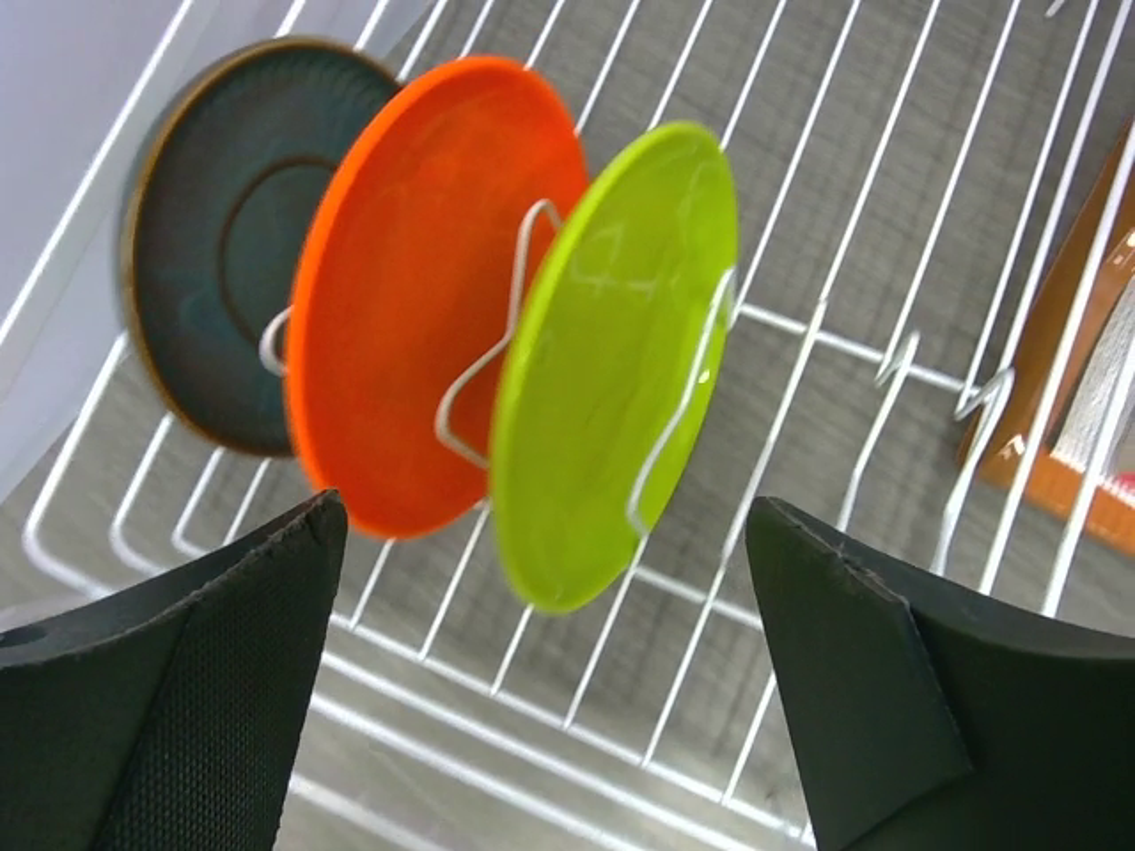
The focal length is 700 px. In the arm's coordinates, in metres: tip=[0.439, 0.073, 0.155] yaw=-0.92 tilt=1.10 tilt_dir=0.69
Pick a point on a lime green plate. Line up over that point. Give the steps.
Lime green plate: pixel (554, 513)
Where the gripper would land: (566, 532)
Gap right in the image: about -0.003 m
Gap up in the image: about 0.005 m
Image right, in the arm's axes = (cos(yaw), sin(yaw)) = (cos(-0.92), sin(-0.92)) = (0.606, -0.796)
Image up, in the arm's axes = (-sin(yaw), cos(yaw)) = (0.796, 0.606)
Move = gap right * image right + gap up * image up = -0.003 * (0.606, -0.796) + 0.005 * (0.796, 0.606) = (0.002, 0.005) m
Target = tip + move = (0.439, 0.073) + (0.002, 0.005) = (0.441, 0.078) m
Distance to move = sqrt(0.002^2 + 0.005^2) = 0.005 m
Lined up to begin with (within 0.02 m)? 0.005 < 0.02, so yes
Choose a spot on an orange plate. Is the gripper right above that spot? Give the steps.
Orange plate: pixel (399, 300)
Where the gripper would land: (566, 532)
Gap right in the image: about -0.044 m
Gap up in the image: about 0.061 m
Image right, in the arm's axes = (cos(yaw), sin(yaw)) = (cos(-0.92), sin(-0.92)) = (0.606, -0.796)
Image up, in the arm's axes = (-sin(yaw), cos(yaw)) = (0.796, 0.606)
Move = gap right * image right + gap up * image up = -0.044 * (0.606, -0.796) + 0.061 * (0.796, 0.606) = (0.022, 0.072) m
Target = tip + move = (0.439, 0.073) + (0.022, 0.072) = (0.461, 0.145) m
Distance to move = sqrt(0.022^2 + 0.072^2) = 0.075 m
Lined up (within 0.02 m)? 0.075 >= 0.02, so no
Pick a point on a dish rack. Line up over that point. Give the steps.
Dish rack: pixel (915, 146)
Where the gripper would land: (566, 532)
Gap right in the image: about 0.148 m
Gap up in the image: about 0.171 m
Image right, in the arm's axes = (cos(yaw), sin(yaw)) = (cos(-0.92), sin(-0.92)) = (0.606, -0.796)
Image up, in the arm's axes = (-sin(yaw), cos(yaw)) = (0.796, 0.606)
Move = gap right * image right + gap up * image up = 0.148 * (0.606, -0.796) + 0.171 * (0.796, 0.606) = (0.226, -0.014) m
Target = tip + move = (0.439, 0.073) + (0.226, -0.014) = (0.665, 0.059) m
Distance to move = sqrt(0.226^2 + (-0.014)^2) = 0.226 m
Lined up to begin with (within 0.02 m)? 0.226 >= 0.02, so no
